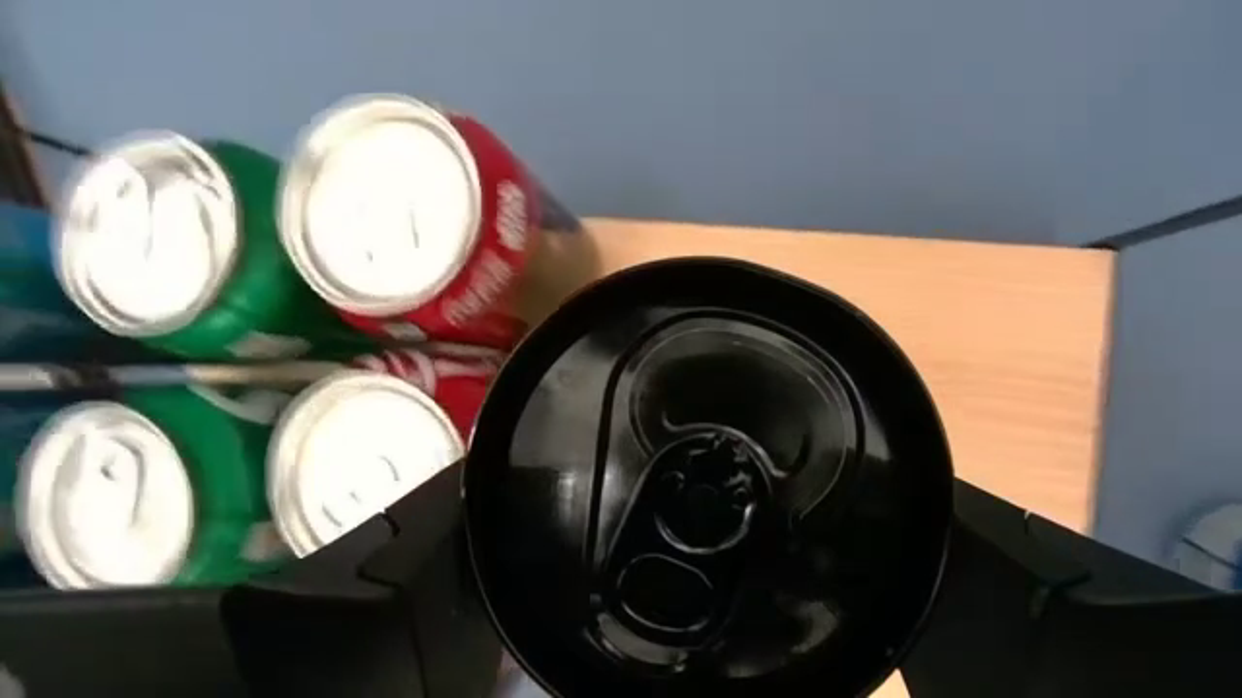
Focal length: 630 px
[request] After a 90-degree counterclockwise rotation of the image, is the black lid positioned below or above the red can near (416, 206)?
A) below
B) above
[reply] B
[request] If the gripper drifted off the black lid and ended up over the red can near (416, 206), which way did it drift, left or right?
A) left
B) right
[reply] A
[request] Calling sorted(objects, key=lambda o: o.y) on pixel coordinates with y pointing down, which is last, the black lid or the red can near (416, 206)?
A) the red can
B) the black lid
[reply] B
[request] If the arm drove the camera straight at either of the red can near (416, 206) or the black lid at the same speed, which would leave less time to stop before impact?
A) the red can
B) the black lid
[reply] B
